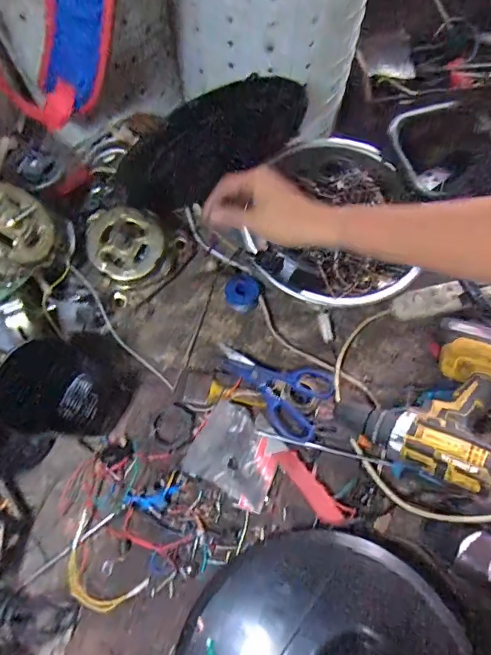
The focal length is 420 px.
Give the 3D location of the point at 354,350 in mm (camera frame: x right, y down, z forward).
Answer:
(170, 36, 645)

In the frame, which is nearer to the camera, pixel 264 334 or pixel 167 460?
pixel 167 460

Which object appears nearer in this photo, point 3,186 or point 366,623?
point 366,623

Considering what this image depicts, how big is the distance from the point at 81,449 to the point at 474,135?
0.823 m

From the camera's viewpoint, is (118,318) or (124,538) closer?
(124,538)

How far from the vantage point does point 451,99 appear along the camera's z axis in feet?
2.253

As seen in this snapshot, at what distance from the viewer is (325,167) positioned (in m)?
0.704

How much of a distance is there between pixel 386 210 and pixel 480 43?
1.919 ft

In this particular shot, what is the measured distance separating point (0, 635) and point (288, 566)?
353mm

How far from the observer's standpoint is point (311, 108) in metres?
0.642

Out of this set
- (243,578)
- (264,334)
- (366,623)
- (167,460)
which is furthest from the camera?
(264,334)

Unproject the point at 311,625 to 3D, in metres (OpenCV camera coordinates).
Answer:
(0.073, 0.331, 0.456)

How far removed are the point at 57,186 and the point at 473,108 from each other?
71.3cm

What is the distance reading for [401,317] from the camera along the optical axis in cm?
64.6

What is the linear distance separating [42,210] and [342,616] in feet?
2.033

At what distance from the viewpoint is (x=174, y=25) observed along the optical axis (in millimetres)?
592

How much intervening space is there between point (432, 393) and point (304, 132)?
0.453 metres

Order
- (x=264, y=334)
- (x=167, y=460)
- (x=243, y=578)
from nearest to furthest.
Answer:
(x=243, y=578)
(x=167, y=460)
(x=264, y=334)

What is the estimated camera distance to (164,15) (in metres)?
0.578

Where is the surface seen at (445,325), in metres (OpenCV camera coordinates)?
(0.283, -0.003, 0.586)

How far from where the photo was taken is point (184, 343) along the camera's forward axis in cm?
65.8

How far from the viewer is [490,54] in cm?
73.7

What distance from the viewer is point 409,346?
0.641 m
